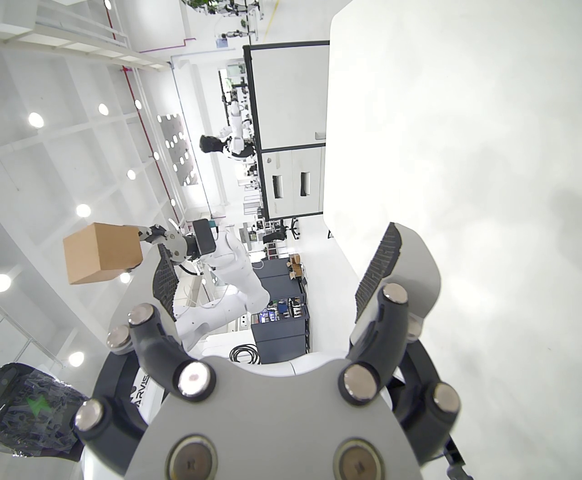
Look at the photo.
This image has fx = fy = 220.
The scene depth at the carton at (102, 252) is 0.3 meters.
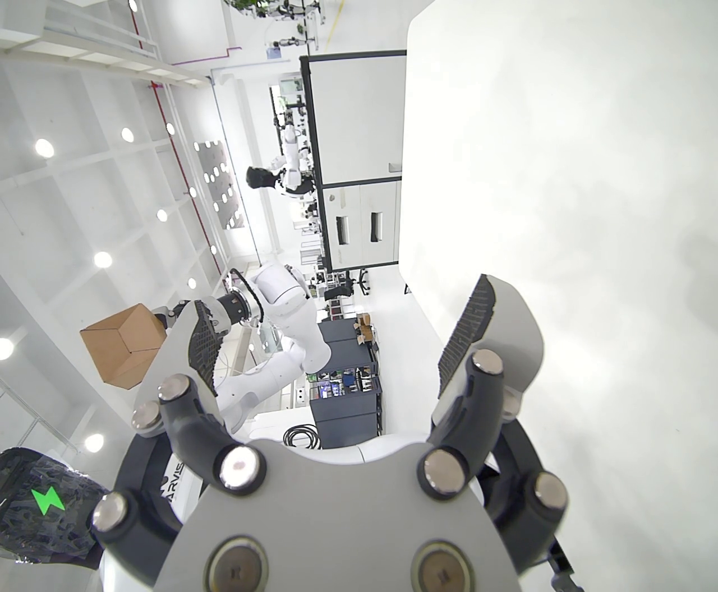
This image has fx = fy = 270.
The scene depth at point (98, 157) is 3.5 meters.
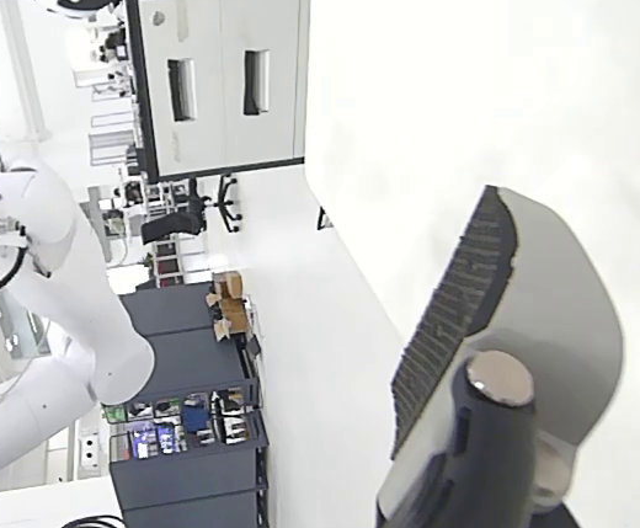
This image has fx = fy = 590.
The scene depth at point (410, 83) is 0.5 meters.
